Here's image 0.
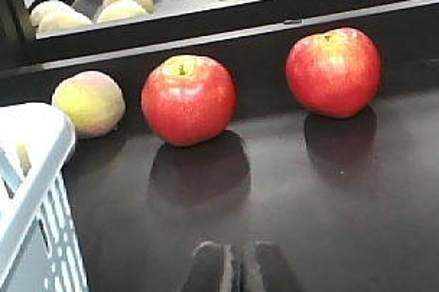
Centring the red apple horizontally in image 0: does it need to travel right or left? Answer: Left
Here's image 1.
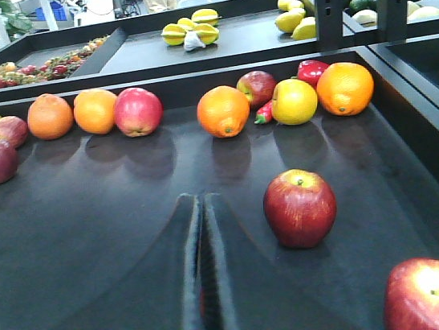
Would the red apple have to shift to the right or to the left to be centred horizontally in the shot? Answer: Left
